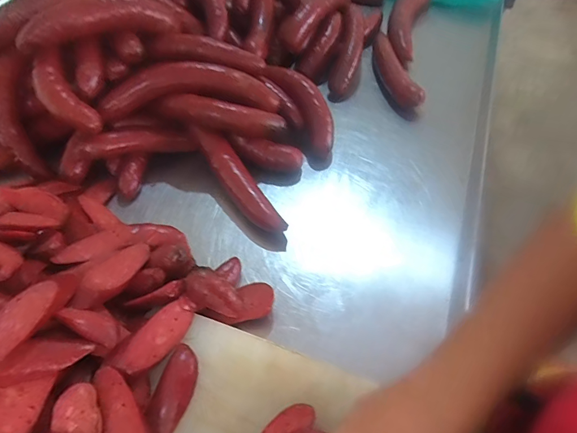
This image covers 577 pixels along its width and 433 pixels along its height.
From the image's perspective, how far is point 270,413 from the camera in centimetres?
34.3

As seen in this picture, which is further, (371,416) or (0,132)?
(0,132)

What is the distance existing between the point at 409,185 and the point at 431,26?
1.871ft

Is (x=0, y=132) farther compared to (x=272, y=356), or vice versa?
(x=0, y=132)

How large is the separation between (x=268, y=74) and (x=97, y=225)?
32.5cm

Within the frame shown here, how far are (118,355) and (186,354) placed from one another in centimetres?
5.9

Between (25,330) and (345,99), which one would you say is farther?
(345,99)

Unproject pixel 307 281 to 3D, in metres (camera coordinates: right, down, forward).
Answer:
(0.022, 0.074, 0.449)

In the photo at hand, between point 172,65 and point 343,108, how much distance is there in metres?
0.271

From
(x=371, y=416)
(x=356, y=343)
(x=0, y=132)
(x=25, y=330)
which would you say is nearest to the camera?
(x=371, y=416)

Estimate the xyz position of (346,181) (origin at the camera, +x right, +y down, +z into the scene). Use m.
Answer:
(0.082, -0.050, 0.562)

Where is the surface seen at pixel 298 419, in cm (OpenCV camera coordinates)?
(0.8, 16.4, 31.9)

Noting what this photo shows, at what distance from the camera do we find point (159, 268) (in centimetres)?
41.4

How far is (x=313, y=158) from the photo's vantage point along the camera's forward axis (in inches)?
22.47

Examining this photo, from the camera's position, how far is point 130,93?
53.5 centimetres

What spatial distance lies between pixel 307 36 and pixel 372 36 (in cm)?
15.1

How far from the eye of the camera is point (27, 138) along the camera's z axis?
56.7 centimetres

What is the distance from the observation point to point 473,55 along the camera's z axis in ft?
3.123

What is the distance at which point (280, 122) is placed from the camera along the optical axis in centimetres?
54.5

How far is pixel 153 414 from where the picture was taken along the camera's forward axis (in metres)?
0.337

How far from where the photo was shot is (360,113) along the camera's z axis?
64.0 centimetres

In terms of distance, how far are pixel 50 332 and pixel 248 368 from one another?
0.175 meters

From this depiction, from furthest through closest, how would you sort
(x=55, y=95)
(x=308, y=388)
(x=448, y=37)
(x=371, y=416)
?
(x=448, y=37)
(x=55, y=95)
(x=308, y=388)
(x=371, y=416)
